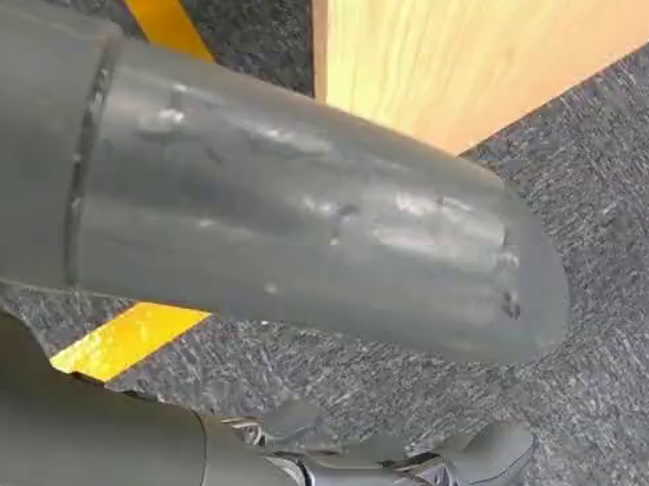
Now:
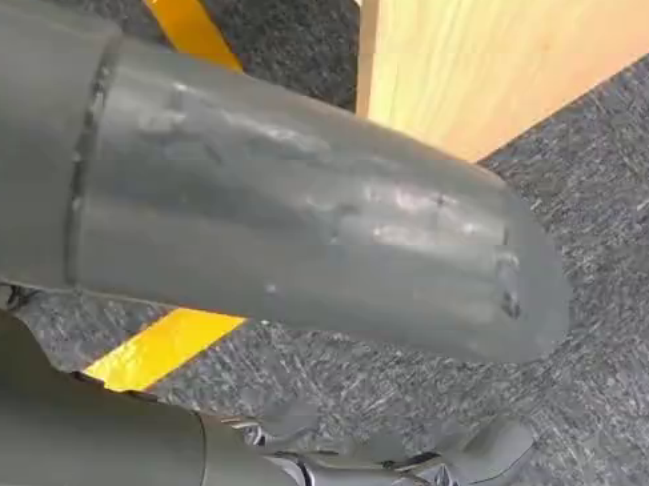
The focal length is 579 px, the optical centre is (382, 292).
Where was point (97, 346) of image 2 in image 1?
[62, 336]
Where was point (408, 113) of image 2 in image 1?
[368, 114]
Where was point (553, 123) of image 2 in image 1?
[523, 126]
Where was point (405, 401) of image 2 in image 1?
[370, 397]
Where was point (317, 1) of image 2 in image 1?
out of view
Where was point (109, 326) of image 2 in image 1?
[74, 316]
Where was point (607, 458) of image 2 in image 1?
[566, 457]
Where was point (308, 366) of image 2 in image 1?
[274, 360]
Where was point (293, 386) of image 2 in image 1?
[259, 380]
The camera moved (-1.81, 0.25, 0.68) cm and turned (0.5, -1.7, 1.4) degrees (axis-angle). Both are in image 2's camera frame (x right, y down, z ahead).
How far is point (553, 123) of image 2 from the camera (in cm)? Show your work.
In image 1: (523, 126)
Lens distortion: small
Corrected for the turn = (523, 126) rotated by (-0.5, 1.7, -1.4) degrees = (537, 127)
Disparity in x = 537 − 553 = -16 px
Pixels from centre = 537 − 382 = 155 px
Depth = (focal length × move right − pixels from centre × move ahead) ÷ disparity = (579 × (-1.81) − 155 × 0.68) ÷ (-16) = (-1047.99 − 105.4) ÷ (-16) = -1153.39 ÷ (-16) = 72.1 cm
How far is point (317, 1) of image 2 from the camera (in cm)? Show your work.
In image 1: out of view, so can't triangulate
Depth ≈ 72.2 cm
